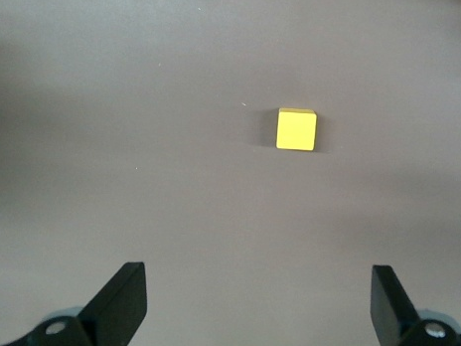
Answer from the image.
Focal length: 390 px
Question: to reach the small yellow block the gripper should move how much each direction in its frame
Answer: It's 27 mm to the right, 34 mm up and 346 mm forward.

